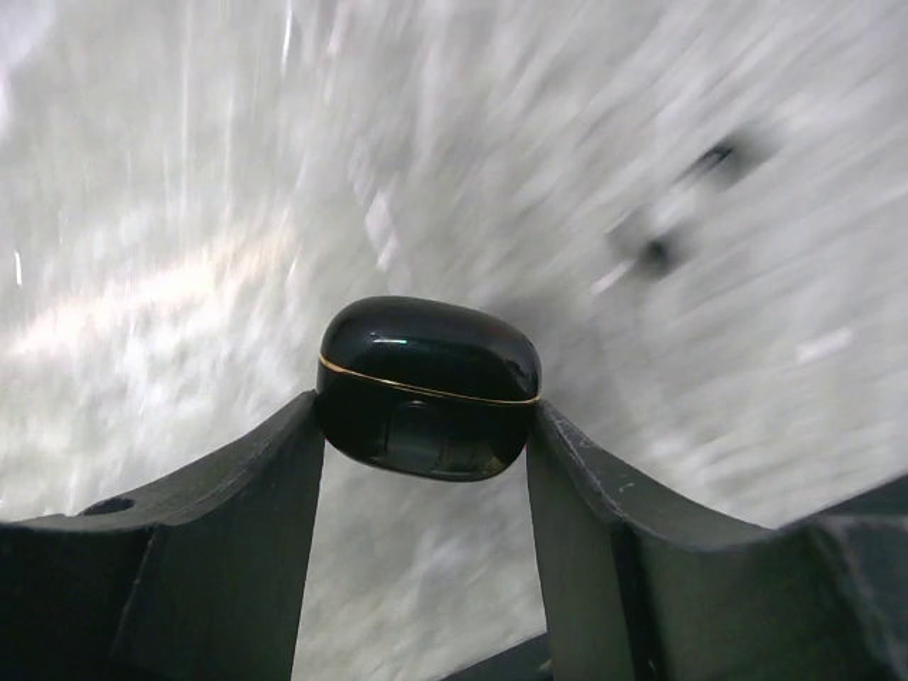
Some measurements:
To grasp the small black case at (427, 389), the gripper must open about 5.1 centimetres.
